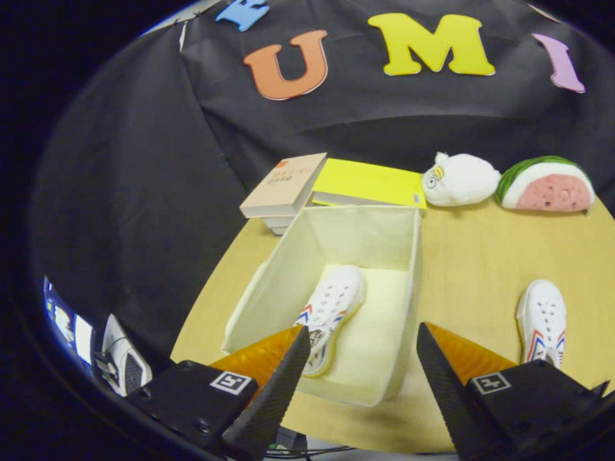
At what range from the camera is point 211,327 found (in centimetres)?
43.9

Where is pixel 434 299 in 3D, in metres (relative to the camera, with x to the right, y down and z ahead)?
(0.206, 0.136, 0.317)

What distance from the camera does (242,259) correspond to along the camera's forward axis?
1.919 ft

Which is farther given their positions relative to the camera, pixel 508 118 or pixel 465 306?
pixel 508 118

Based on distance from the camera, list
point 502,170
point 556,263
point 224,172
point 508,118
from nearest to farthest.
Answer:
1. point 556,263
2. point 508,118
3. point 502,170
4. point 224,172

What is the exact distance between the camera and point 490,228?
370 mm

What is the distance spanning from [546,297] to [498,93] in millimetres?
663

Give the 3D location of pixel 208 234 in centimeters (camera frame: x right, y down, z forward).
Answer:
(-44.5, 1.5, 93.0)

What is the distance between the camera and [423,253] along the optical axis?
0.399 meters

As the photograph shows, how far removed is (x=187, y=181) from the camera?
80.7 centimetres

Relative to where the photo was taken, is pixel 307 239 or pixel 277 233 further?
pixel 277 233

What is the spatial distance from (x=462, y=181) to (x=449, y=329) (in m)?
0.353

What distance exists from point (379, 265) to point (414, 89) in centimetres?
59.2

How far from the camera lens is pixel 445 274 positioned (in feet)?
1.131

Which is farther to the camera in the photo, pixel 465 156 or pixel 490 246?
pixel 465 156

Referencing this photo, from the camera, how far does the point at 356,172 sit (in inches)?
21.55

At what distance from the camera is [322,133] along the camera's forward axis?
71.5cm

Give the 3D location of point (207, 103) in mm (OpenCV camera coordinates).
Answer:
(-471, -592, 722)

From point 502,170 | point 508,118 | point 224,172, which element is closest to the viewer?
point 508,118

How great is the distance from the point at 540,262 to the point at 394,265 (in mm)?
315

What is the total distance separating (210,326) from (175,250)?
0.514 m

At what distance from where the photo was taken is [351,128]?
66.6cm

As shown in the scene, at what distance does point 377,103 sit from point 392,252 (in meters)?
0.544
